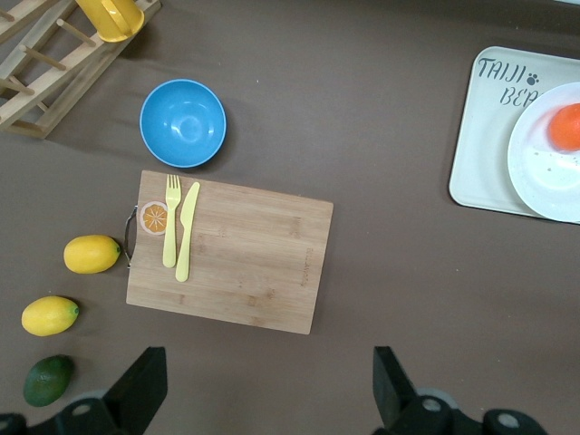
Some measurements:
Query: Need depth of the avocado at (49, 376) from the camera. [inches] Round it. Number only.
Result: 23
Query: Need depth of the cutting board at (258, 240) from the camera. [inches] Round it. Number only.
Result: 24
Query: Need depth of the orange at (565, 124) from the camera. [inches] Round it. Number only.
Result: 22
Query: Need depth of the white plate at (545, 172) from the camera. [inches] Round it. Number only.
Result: 24
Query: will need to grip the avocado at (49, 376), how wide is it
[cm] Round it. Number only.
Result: 7
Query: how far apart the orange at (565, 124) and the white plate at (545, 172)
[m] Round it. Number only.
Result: 0.08
